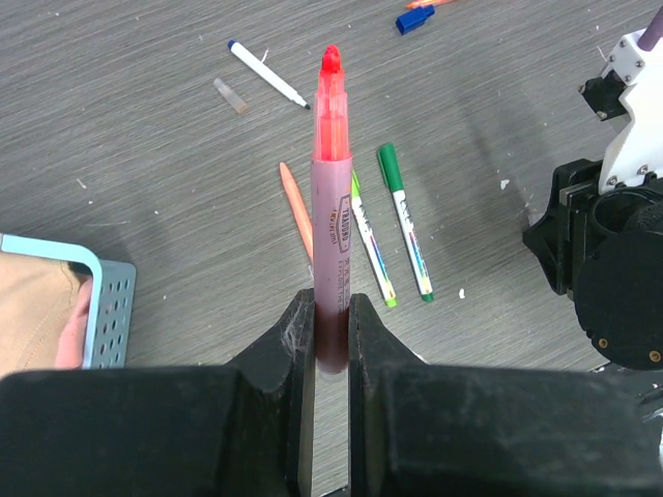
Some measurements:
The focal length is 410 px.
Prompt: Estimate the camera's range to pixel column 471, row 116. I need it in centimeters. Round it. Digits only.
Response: 36

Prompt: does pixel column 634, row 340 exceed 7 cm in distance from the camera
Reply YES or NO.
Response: YES

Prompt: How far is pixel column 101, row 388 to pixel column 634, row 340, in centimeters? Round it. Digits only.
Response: 20

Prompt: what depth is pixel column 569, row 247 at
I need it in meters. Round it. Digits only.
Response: 0.27

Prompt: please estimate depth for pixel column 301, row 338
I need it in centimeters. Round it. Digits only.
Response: 10

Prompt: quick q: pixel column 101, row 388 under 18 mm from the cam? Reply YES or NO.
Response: NO

